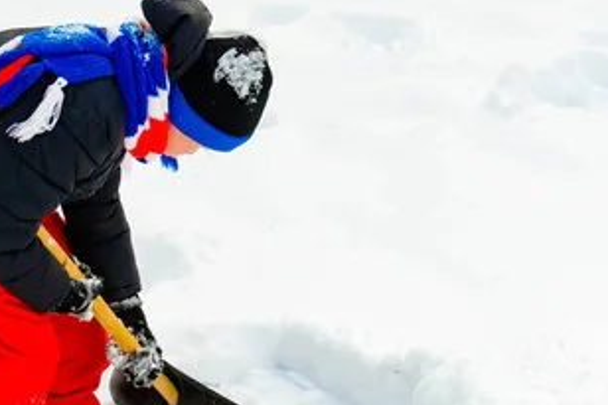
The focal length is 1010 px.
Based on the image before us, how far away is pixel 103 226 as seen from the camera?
2898 mm

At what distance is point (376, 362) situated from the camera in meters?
3.29

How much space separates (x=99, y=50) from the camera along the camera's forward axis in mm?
2263

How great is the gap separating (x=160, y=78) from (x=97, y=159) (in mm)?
228

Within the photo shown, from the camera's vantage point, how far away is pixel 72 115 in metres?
2.19

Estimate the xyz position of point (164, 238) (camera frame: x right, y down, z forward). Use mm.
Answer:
(-521, 134, 3818)

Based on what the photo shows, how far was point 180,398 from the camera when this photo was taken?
300cm

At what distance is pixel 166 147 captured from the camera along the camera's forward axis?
2426 millimetres

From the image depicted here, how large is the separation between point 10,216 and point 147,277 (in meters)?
1.54

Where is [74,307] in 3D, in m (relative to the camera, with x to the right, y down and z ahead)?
(-0.57, 0.26, 2.54)

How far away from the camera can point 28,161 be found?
218 centimetres

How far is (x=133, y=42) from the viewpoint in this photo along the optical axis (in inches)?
88.2

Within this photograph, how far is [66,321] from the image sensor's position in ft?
9.27

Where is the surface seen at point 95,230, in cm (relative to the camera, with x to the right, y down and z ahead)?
(-59, 8, 290)

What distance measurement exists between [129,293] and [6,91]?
926 millimetres

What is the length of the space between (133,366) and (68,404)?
8.9 inches
